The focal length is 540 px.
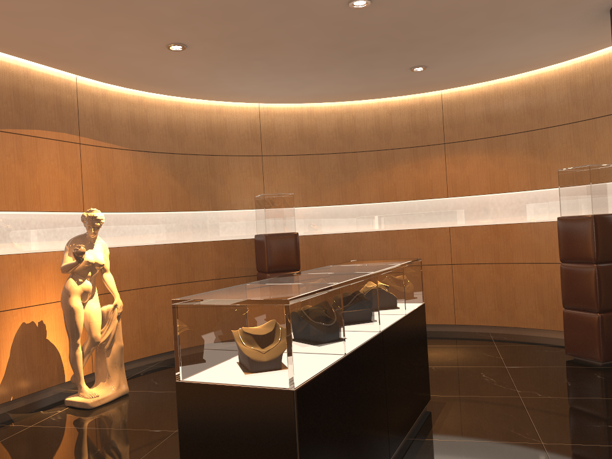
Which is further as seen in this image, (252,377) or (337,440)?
(337,440)

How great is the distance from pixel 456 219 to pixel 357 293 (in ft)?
15.8

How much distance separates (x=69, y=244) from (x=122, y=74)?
1999 millimetres

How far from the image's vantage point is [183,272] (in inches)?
274

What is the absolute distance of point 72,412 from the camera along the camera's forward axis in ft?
16.0

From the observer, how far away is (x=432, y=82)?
6956 millimetres

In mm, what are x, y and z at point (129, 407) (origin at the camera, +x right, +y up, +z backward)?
(-1606, -1615, -4929)

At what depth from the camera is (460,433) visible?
387cm

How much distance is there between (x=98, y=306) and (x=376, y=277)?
10.1 feet

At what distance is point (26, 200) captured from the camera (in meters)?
5.26

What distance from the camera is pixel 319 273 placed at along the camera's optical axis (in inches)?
138

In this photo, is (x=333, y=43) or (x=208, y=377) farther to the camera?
(x=333, y=43)

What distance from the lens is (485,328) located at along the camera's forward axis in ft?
24.1

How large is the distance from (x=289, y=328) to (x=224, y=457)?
67 cm

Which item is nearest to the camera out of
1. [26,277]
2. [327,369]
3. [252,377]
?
[252,377]

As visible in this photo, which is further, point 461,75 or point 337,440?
point 461,75

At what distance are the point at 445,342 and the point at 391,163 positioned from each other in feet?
8.48

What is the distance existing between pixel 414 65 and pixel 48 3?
150 inches

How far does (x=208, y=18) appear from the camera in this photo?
4.50 meters

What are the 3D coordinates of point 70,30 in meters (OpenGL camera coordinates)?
(-1.99, 1.68, -4.58)

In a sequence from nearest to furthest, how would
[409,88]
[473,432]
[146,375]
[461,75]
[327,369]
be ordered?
1. [327,369]
2. [473,432]
3. [146,375]
4. [461,75]
5. [409,88]

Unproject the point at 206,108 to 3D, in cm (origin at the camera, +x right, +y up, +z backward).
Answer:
(-133, 162, -727)

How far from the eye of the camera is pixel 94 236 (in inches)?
202
